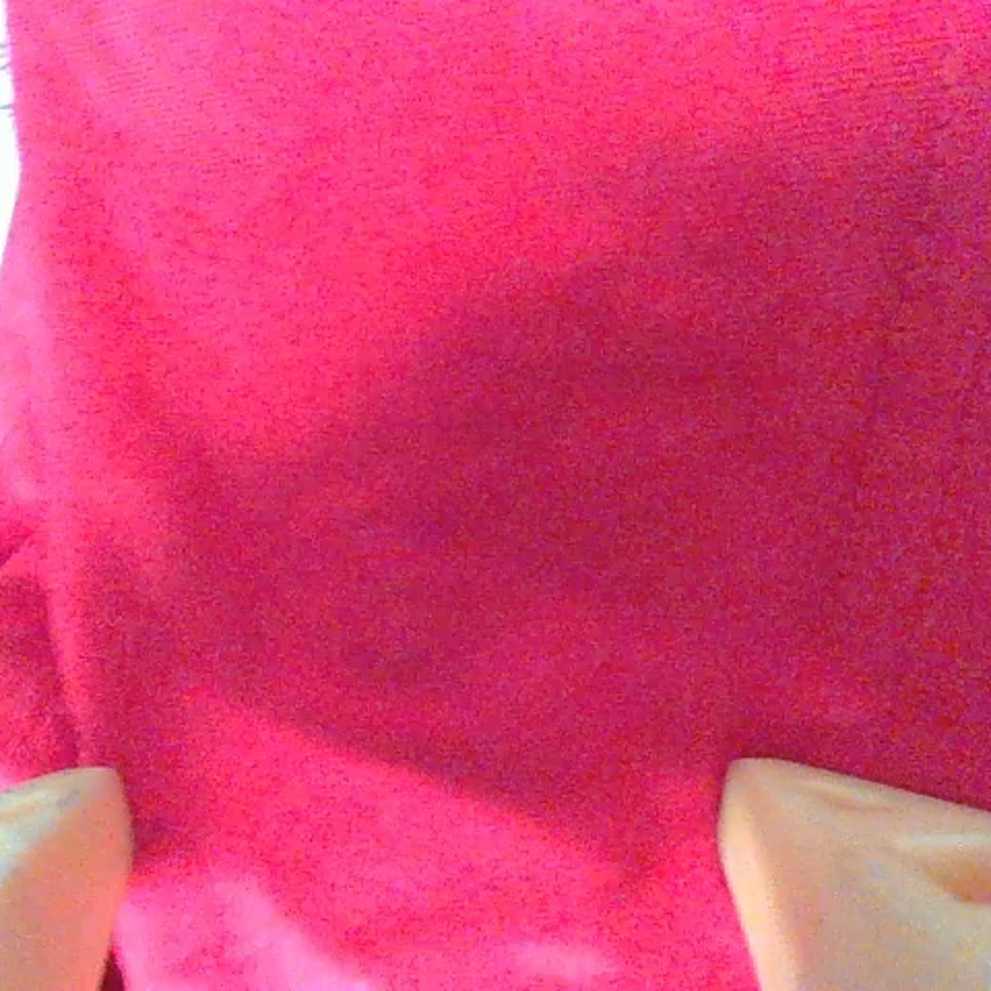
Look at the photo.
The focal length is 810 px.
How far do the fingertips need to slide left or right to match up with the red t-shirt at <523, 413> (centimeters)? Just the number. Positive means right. 1.1
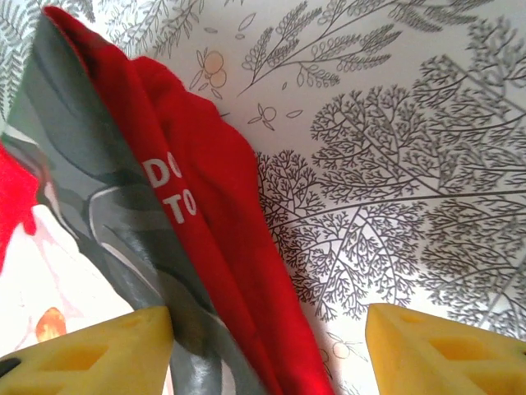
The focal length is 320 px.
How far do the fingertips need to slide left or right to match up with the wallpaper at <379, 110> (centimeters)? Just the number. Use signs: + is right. 3.9
